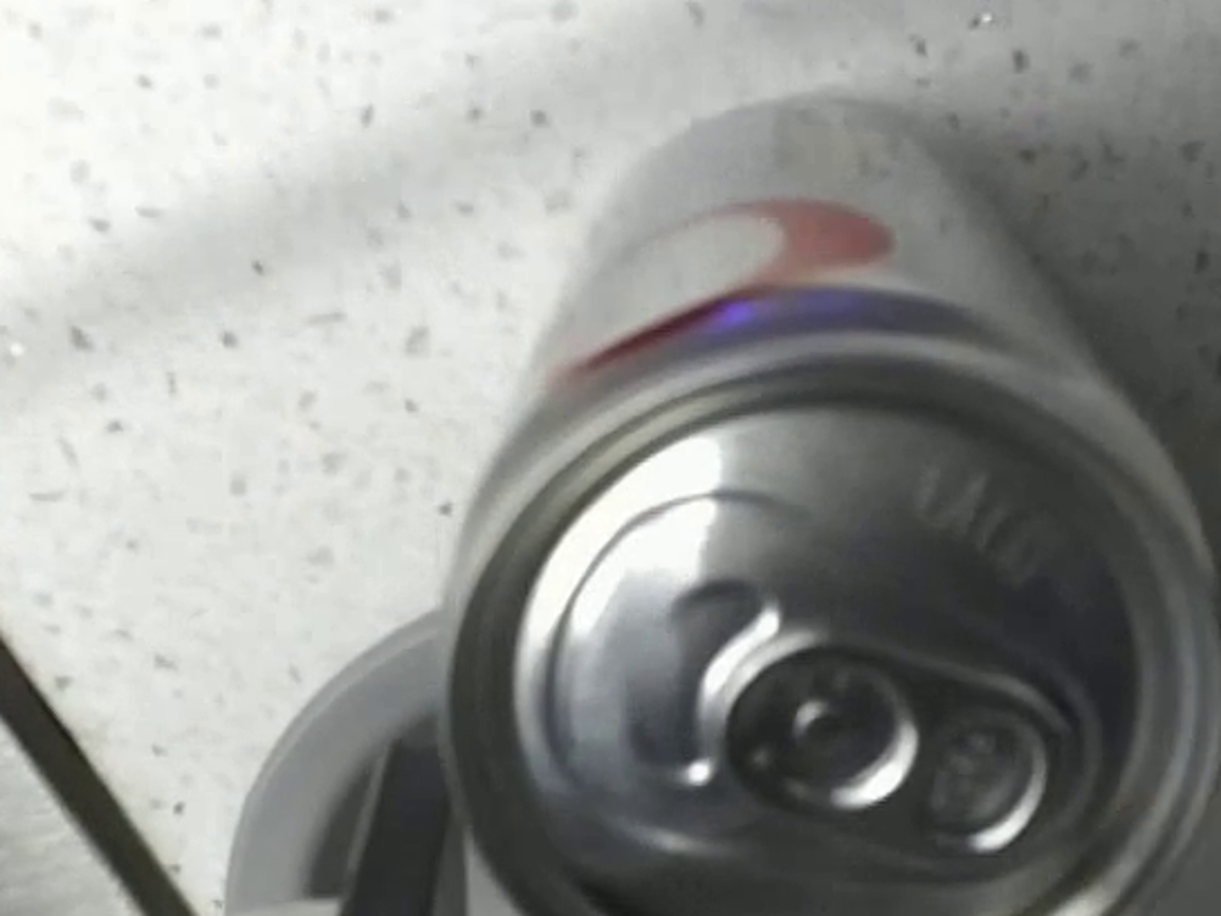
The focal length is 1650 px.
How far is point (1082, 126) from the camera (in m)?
0.20
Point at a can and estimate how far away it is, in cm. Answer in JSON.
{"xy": [836, 623], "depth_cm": 11.5}
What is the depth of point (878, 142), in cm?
18.0
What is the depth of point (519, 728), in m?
0.12
